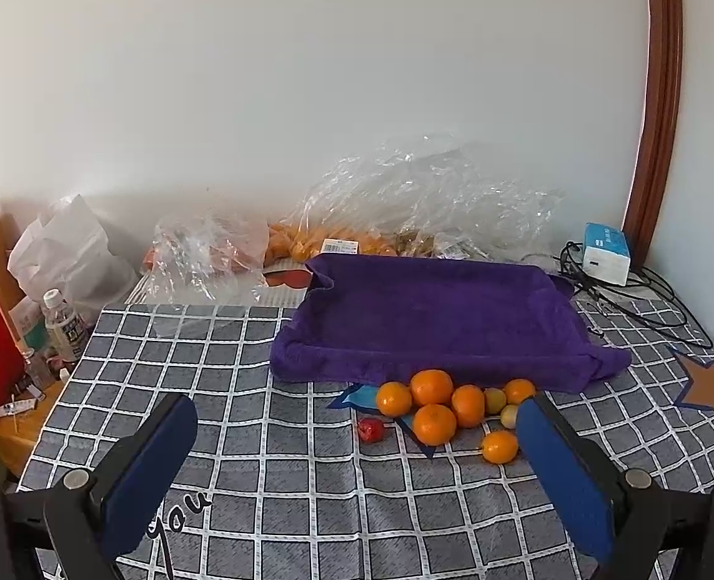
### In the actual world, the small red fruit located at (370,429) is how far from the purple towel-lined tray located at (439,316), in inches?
Roughly 8.1 inches.

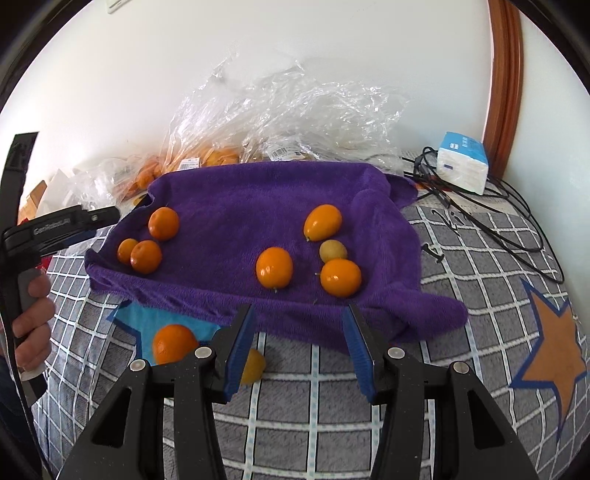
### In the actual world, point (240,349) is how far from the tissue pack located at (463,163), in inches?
Roughly 14.6 inches.

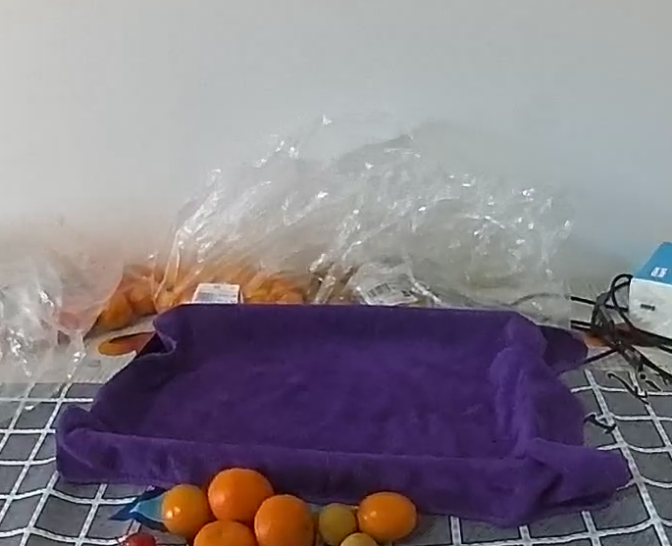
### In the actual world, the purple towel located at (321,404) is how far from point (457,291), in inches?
Roughly 7.6 inches.

